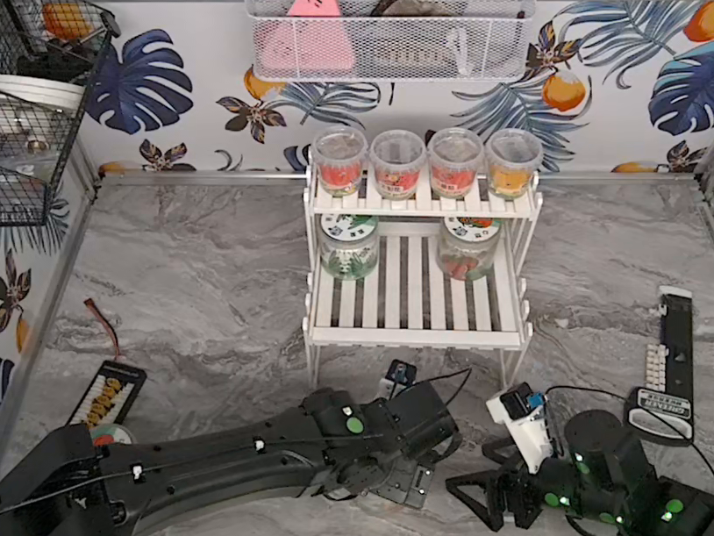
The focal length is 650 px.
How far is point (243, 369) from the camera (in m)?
0.994
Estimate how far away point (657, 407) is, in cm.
93.5
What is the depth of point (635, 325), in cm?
103.8
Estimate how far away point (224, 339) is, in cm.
103.0
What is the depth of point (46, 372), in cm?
98.6
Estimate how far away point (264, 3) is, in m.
0.951
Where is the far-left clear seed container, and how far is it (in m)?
(339, 154), 0.795 m
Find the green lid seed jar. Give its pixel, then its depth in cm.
(349, 241), 87.2 cm
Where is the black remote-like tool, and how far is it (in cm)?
(664, 409), 93.4 cm
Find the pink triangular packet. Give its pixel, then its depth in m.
(312, 39), 0.887 m
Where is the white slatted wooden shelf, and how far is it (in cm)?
(407, 302), 91.3 cm
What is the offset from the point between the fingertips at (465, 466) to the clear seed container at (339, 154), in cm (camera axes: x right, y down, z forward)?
-15.5, -38.3, -1.4
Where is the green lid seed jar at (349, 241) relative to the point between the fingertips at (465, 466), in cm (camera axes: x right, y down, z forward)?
-14.5, -27.8, 6.3
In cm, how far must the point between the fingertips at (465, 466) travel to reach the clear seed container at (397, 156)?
39.0
